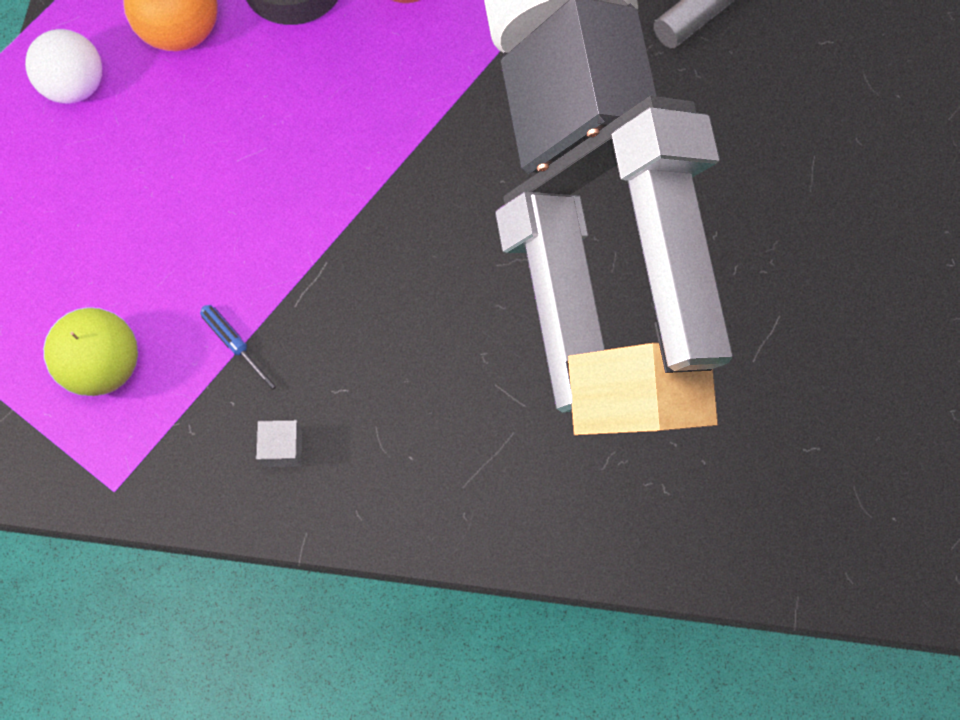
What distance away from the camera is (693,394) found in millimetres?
415

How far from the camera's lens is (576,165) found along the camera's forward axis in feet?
1.47

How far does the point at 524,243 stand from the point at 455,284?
37.2 cm

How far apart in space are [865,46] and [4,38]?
1558mm

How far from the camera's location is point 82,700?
156.4 centimetres

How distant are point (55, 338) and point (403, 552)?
0.29 metres

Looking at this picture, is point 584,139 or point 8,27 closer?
point 584,139

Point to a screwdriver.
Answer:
(229,337)

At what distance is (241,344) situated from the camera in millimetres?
815

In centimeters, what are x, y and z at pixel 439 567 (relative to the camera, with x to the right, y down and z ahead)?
(-2.9, 14.7, 77.4)

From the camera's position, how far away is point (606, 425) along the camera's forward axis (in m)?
0.43

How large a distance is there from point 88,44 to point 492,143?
327mm

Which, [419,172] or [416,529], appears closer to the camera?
[416,529]

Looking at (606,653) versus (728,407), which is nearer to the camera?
(728,407)

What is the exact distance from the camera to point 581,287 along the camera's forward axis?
0.47 meters

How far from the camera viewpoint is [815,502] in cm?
78.8

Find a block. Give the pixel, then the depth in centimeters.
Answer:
[637, 392], 41.3 centimeters

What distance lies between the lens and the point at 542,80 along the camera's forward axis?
45.2 centimetres

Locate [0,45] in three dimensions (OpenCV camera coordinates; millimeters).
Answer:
(-836, -548, 1910)
